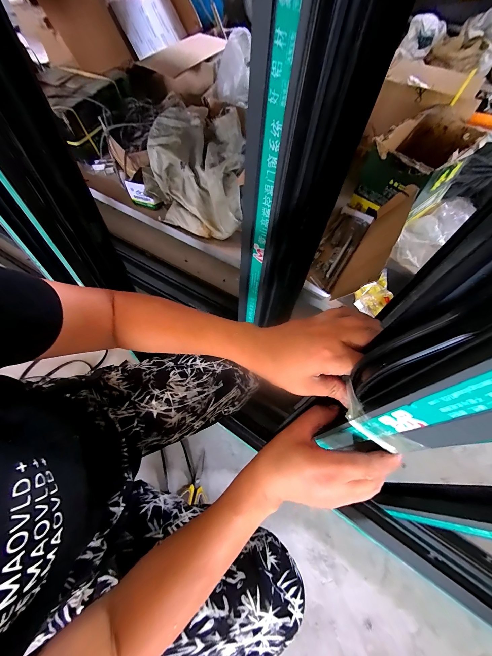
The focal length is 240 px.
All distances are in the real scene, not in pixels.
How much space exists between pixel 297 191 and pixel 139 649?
20.38 inches

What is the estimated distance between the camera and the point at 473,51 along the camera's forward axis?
1310 mm

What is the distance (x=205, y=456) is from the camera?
2.304ft

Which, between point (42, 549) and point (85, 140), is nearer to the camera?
point (42, 549)

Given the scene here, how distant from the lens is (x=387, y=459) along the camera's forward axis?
222mm

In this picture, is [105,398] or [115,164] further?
[115,164]

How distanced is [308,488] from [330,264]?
28.45 inches

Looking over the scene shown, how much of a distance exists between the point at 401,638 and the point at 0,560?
865 millimetres

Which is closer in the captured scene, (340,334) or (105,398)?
(340,334)

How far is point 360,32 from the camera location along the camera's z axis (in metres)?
0.233

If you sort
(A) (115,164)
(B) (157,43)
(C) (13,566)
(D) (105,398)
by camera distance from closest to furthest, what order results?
(C) (13,566) < (D) (105,398) < (A) (115,164) < (B) (157,43)

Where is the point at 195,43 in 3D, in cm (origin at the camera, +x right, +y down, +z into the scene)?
(-26.7, -149.0, 126.7)

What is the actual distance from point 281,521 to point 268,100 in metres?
0.842

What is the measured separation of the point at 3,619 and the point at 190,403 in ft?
1.202

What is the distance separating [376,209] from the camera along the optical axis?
92.5 cm

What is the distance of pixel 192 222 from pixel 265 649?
1.020 meters

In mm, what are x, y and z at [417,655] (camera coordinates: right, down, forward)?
(389, 741, 548)

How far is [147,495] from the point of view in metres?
0.444

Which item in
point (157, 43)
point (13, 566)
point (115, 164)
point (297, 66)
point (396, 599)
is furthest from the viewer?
point (157, 43)

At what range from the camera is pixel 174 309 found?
0.305 m

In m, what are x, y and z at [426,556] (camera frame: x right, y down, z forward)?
(0.445, 0.562, 0.596)

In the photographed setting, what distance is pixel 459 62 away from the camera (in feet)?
4.424

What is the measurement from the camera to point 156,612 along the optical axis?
0.232 m
